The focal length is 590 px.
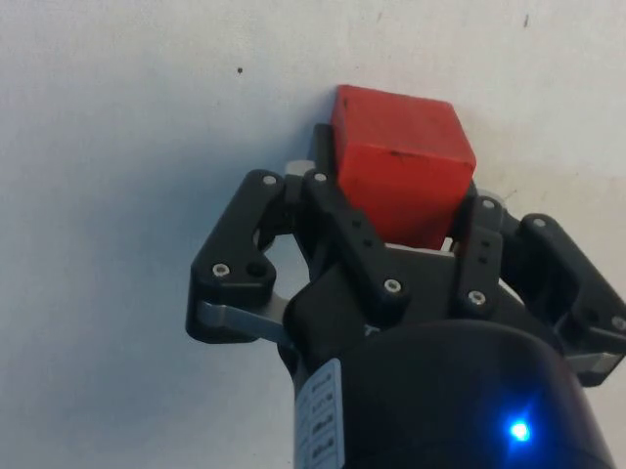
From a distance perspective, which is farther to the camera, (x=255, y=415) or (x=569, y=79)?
(x=255, y=415)

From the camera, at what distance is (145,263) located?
302 mm

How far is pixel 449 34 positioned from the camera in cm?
23.6

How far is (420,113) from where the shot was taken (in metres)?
0.239

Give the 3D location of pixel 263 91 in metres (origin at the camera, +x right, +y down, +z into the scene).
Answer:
(-0.021, -0.064, 0.247)

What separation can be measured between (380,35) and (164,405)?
261 mm

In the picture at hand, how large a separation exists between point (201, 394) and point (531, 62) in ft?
0.861

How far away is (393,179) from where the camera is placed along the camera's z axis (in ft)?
0.680

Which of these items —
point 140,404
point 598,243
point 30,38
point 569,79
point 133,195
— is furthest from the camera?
point 140,404

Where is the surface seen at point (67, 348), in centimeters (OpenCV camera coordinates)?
(-14.0, 5.8, 33.9)

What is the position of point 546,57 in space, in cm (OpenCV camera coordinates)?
(9.4, -7.7, 24.4)

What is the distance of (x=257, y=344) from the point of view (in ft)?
1.129

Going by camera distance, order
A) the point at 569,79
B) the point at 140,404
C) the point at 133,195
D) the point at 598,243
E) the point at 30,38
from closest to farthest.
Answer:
1. the point at 30,38
2. the point at 569,79
3. the point at 133,195
4. the point at 598,243
5. the point at 140,404

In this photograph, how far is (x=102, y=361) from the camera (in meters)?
0.347

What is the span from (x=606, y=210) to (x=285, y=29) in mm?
180

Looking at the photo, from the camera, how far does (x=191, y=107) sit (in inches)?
9.87

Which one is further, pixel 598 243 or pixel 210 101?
pixel 598 243

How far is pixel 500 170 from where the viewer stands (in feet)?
0.910

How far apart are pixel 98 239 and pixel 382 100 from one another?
6.02 inches

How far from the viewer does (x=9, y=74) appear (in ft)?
0.781

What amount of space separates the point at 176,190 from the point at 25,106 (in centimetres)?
7.0

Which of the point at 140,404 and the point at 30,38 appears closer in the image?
the point at 30,38

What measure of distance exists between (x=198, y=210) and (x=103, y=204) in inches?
1.71
